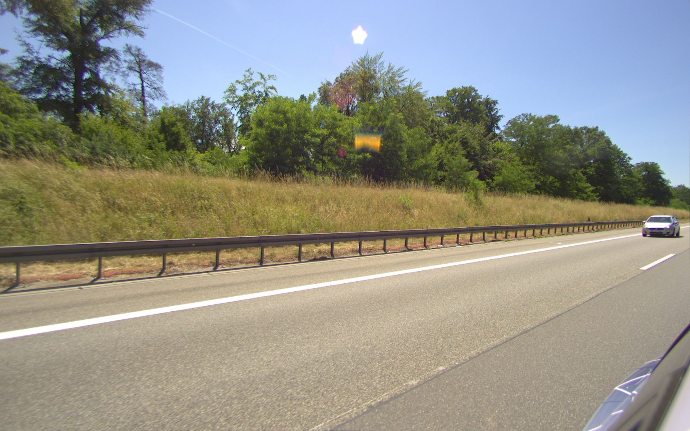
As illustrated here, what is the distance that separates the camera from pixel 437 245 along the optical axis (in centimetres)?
1599

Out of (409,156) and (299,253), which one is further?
(409,156)

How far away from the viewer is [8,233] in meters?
8.29

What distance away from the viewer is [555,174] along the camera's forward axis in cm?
5846

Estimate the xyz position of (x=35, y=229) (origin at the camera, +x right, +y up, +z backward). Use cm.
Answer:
(-766, -45, -897)

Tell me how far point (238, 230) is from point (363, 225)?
19.3 feet

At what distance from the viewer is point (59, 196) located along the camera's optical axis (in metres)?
9.94

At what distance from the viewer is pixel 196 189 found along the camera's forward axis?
43.7ft

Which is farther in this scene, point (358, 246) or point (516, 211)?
point (516, 211)

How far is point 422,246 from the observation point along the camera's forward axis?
15.2 m

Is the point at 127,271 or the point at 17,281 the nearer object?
the point at 17,281

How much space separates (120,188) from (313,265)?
7.02 metres

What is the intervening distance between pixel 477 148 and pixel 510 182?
21.5ft

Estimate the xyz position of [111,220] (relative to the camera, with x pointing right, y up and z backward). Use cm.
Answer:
(-647, -24, -1010)

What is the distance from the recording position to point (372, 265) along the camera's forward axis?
1024 cm

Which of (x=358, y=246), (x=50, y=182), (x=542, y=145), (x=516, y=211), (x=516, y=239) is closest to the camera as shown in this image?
(x=50, y=182)

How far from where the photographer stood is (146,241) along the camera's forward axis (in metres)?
8.35

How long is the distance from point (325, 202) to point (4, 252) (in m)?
11.4

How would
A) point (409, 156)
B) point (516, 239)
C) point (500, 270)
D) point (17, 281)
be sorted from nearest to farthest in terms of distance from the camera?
1. point (17, 281)
2. point (500, 270)
3. point (516, 239)
4. point (409, 156)

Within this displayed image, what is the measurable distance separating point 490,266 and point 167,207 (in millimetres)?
10318

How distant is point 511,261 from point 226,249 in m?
8.86

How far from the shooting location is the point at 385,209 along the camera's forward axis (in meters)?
17.5

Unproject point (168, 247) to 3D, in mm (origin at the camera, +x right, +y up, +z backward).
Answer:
(-4180, -842, -8686)
